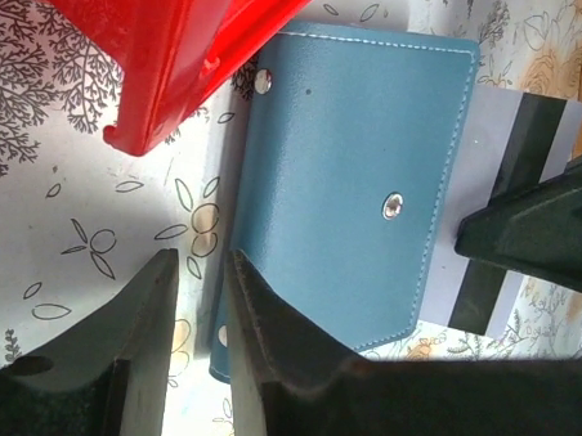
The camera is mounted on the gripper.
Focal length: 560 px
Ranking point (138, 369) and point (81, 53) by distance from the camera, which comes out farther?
Point (81, 53)
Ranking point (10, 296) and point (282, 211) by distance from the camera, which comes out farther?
Point (282, 211)
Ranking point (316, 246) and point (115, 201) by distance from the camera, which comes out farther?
Point (316, 246)
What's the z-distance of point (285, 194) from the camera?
~5.9 inches
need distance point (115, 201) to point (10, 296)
~1.3 inches
